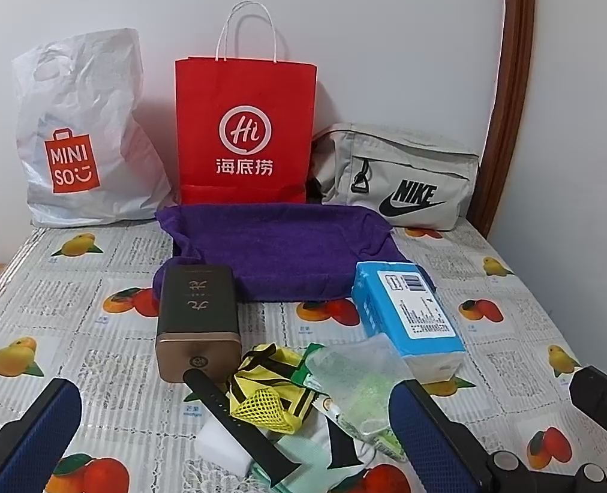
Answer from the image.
[INFO] deeper of the surface at (x=273, y=464) and the surface at (x=250, y=235): the surface at (x=250, y=235)
[INFO] further back: the surface at (x=123, y=460) or the surface at (x=181, y=269): the surface at (x=181, y=269)
[INFO] lens-to-surface at (x=360, y=316) distance: 466 mm
[INFO] the surface at (x=535, y=262) or the surface at (x=290, y=323) farther away: the surface at (x=535, y=262)
